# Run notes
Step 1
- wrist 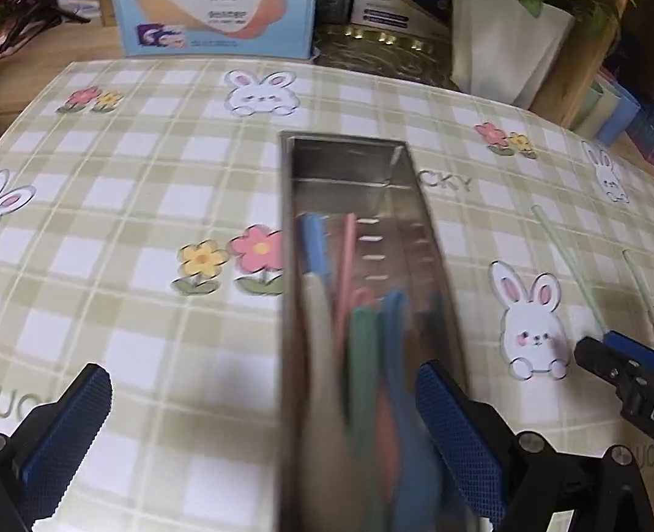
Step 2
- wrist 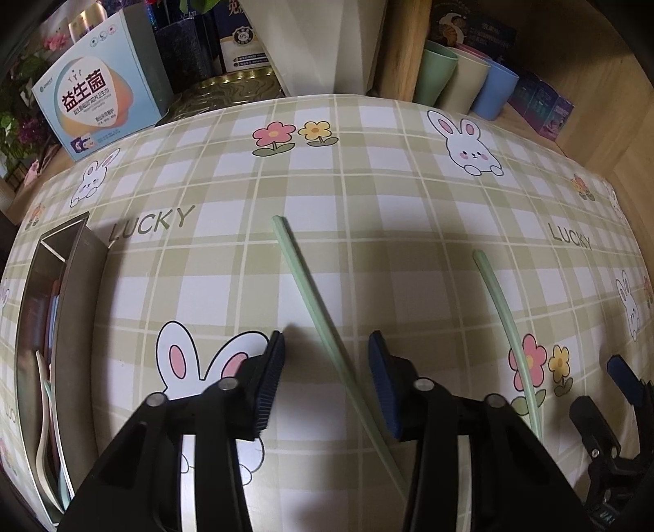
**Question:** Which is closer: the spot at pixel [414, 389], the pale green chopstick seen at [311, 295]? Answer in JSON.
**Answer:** {"result": "spot at pixel [414, 389]"}

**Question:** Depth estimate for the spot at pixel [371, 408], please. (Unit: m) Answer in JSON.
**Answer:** {"result_m": 0.114}

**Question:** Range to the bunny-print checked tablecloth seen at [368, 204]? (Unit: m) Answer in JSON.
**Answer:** {"result_m": 0.170}

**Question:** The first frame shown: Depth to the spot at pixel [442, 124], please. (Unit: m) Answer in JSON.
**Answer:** {"result_m": 0.371}

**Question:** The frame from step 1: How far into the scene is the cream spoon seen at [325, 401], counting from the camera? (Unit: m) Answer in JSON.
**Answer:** {"result_m": 0.177}

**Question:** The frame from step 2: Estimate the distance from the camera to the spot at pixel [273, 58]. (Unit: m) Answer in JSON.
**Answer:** {"result_m": 0.211}

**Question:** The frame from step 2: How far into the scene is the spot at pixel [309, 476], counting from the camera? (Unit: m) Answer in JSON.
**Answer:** {"result_m": 0.097}

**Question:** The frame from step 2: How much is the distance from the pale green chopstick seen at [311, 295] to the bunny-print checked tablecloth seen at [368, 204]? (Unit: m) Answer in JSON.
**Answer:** {"result_m": 0.077}

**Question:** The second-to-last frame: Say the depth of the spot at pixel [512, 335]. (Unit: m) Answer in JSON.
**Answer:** {"result_m": 0.241}

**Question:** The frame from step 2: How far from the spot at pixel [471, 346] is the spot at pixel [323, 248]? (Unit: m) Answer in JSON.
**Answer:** {"result_m": 0.109}

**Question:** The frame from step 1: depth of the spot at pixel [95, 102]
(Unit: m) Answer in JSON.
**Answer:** {"result_m": 0.315}

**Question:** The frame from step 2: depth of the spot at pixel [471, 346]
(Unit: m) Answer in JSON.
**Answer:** {"result_m": 0.126}

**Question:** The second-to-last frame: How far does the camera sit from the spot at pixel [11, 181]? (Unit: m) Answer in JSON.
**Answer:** {"result_m": 0.242}

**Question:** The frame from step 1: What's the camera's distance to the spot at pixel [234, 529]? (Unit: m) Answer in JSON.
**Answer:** {"result_m": 0.151}

